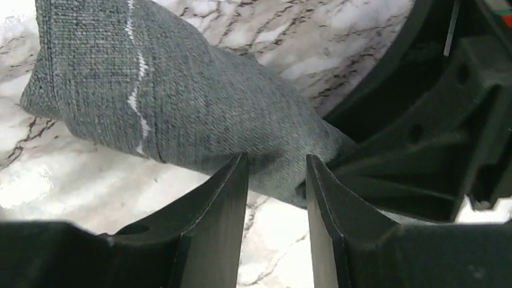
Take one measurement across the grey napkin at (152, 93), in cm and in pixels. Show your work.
Actual size ≈ 12.5 cm
Opposite edges: (37, 19), (296, 185)
Apparent size = √((296 - 37)² + (185 - 19)²) = 308 px
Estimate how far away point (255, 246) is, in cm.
23.2
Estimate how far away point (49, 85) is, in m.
0.116
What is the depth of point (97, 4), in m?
0.117
